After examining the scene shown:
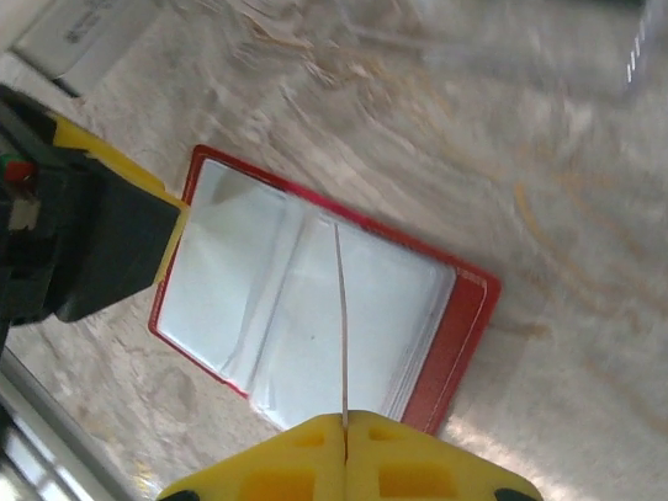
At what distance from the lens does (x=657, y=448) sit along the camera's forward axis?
146mm

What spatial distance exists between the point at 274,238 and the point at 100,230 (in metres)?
0.071

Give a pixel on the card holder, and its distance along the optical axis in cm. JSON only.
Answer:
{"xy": [253, 291], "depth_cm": 21.6}

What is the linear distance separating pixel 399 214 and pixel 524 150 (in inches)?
1.98

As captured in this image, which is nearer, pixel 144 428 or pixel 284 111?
pixel 284 111

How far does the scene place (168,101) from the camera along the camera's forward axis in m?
0.249

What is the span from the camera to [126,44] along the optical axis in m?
0.147

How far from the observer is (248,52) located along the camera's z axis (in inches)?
8.68

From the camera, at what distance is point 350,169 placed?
19.6 cm

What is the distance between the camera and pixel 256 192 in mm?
220

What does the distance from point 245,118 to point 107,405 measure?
7.67 inches

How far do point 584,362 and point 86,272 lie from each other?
0.172 metres

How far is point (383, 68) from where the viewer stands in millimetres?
187

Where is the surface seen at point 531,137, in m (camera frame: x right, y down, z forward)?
(0.066, -0.038, 0.160)

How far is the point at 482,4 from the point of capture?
165mm

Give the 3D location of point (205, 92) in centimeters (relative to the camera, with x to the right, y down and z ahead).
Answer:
(-6.3, -7.7, 23.6)

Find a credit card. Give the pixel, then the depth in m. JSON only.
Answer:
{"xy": [343, 315], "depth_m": 0.188}

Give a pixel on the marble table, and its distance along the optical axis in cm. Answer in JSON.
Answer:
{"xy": [587, 206], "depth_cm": 15.3}

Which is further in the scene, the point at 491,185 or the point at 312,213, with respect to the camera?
the point at 312,213

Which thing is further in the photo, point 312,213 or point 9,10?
point 312,213
